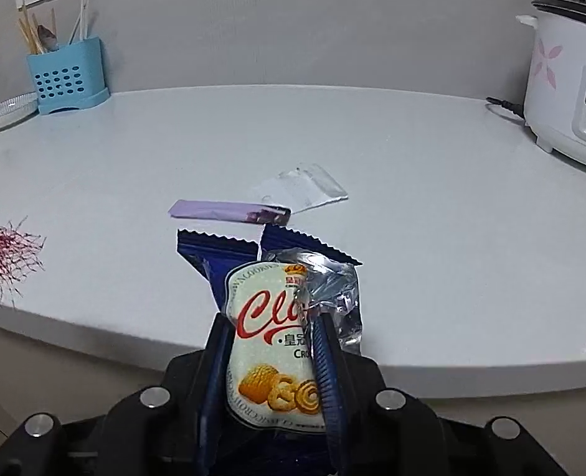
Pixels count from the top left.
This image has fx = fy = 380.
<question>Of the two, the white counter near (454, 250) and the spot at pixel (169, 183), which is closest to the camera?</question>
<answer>the white counter near (454, 250)</answer>
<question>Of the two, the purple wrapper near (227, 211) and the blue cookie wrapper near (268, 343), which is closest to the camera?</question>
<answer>the blue cookie wrapper</answer>
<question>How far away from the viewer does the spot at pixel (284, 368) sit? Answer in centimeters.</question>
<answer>9.8 centimeters</answer>
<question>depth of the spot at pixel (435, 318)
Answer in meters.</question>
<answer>0.229 meters</answer>
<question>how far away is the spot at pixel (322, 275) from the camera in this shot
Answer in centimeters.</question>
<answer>12.6 centimeters</answer>
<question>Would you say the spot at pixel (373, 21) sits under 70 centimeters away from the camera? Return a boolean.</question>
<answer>true</answer>
